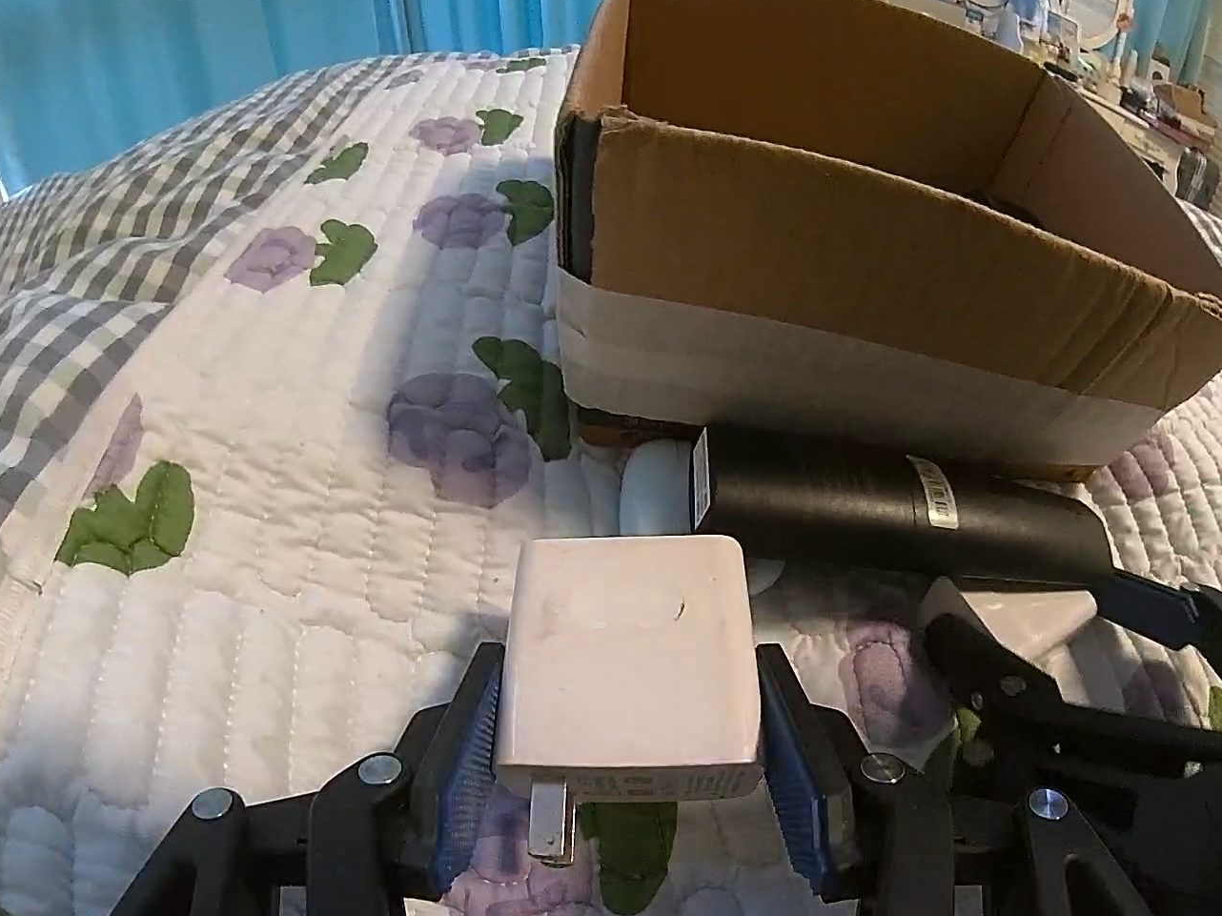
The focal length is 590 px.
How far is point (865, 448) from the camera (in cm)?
15.5
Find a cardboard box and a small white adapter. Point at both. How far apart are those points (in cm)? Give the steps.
Cardboard box: pixel (774, 154), depth: about 9.0 cm
Small white adapter: pixel (631, 697), depth: about 9.9 cm
Difference across the image: about 10.1 cm
Depth difference = 9.9 - 9.0 = 0.9 cm
Straight-line distance = sqrt(difference across the image^2 + depth difference^2) = sqrt(10.1^2 + 0.9^2) = 10.1 cm
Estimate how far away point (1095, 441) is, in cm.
15.7
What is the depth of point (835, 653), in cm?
15.9
